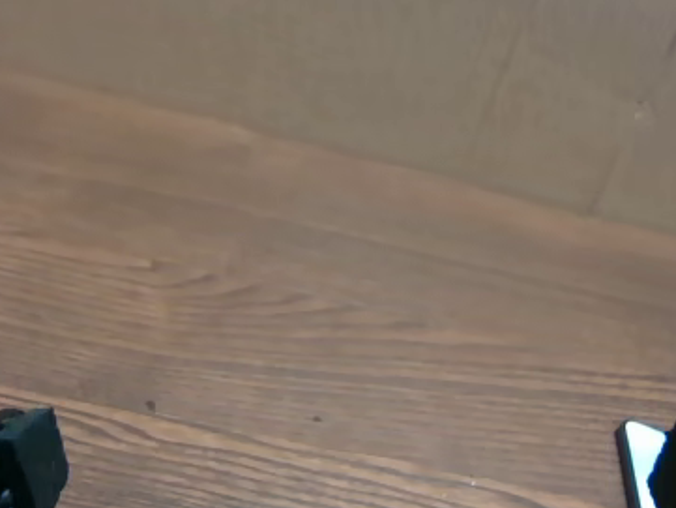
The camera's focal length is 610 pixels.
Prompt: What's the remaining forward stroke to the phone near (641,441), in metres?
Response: 0.190

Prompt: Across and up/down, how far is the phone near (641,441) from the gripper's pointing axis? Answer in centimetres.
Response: 17.7 to the right; 19.2 down

